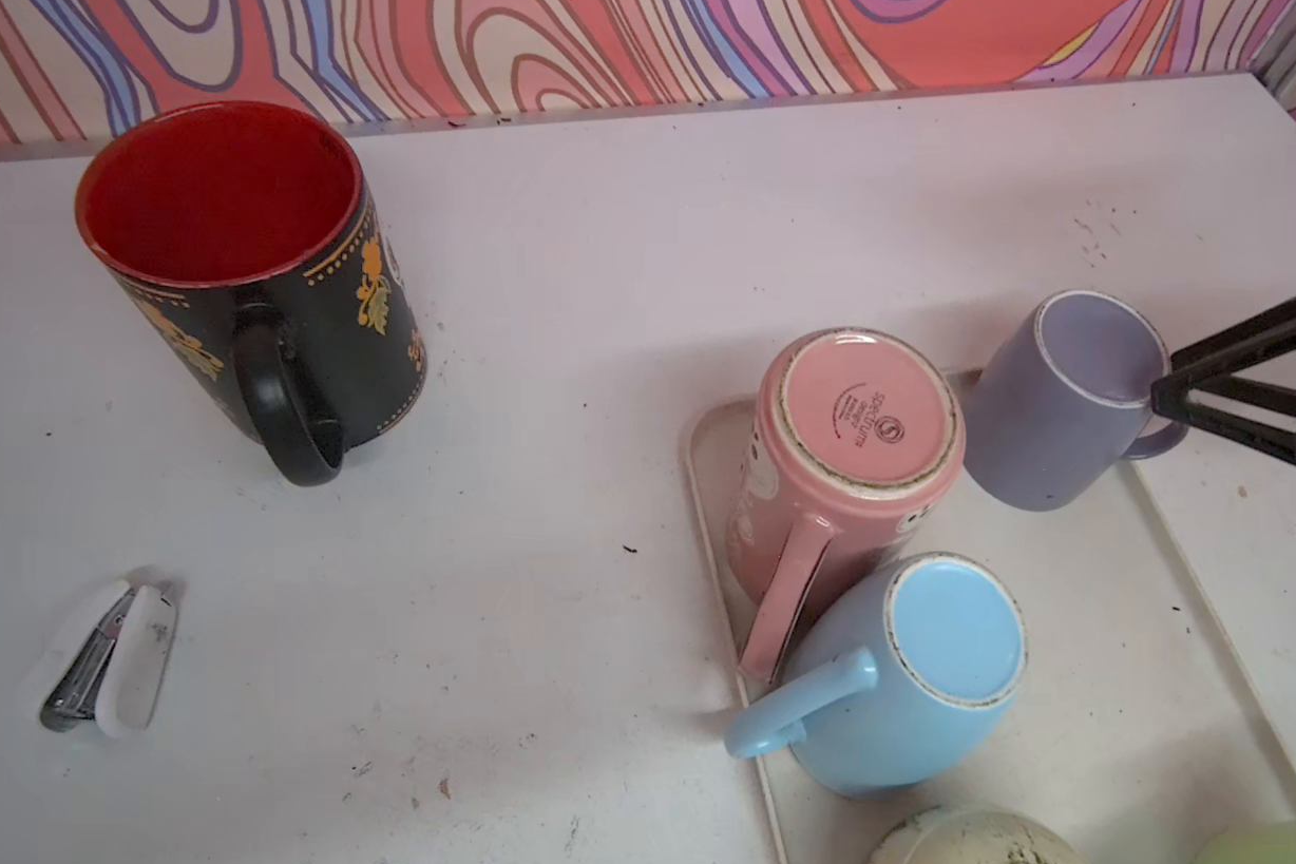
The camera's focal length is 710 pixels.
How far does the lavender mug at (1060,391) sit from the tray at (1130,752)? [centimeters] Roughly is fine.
17
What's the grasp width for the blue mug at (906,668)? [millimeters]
72
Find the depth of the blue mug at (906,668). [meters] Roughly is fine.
0.25
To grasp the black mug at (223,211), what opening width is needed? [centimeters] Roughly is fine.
10
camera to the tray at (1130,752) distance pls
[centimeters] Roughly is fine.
36
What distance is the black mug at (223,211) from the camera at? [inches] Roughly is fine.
13
